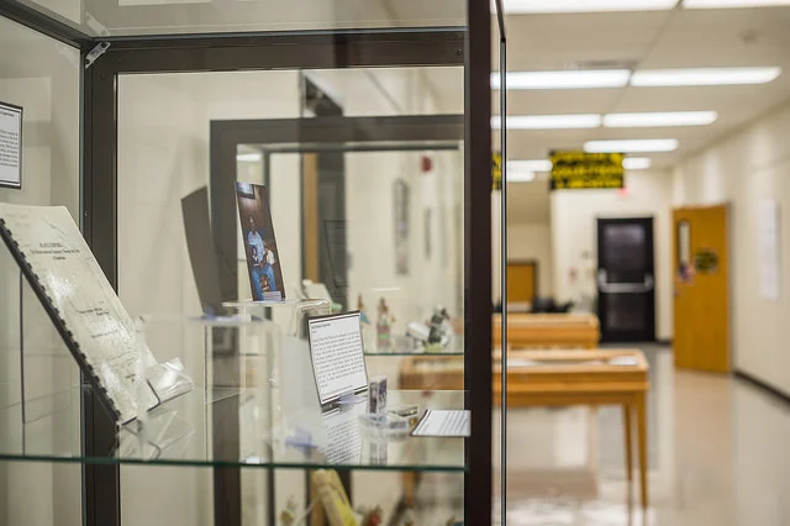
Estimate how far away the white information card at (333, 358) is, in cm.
147.9
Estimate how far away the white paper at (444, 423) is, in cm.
120.7
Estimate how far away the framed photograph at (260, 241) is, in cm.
163.1
